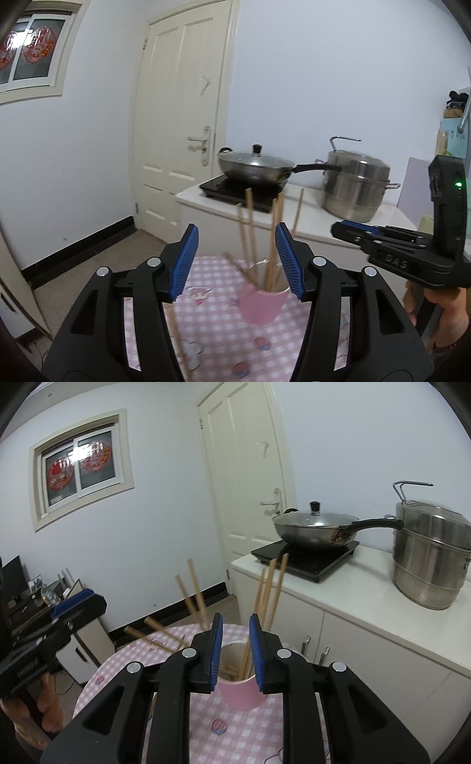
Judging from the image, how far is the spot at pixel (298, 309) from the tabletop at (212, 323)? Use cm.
The straight-line distance between the spot at pixel (298, 309) and the tabletop at (212, 323) is 17.8 cm.
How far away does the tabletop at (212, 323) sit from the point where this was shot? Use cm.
The depth of the tabletop at (212, 323) is 25.7 cm.
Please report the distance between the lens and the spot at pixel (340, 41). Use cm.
Seen from the camera, the spot at pixel (340, 41) lies at a depth of 65.3 cm.
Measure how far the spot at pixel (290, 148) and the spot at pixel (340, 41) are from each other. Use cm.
The real-world distance between the spot at pixel (290, 148) and the spot at pixel (340, 41) is approximately 70.9 cm.
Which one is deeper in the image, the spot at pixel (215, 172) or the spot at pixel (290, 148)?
Depth comparison of the spot at pixel (290, 148) and the spot at pixel (215, 172): the farther is the spot at pixel (215, 172).
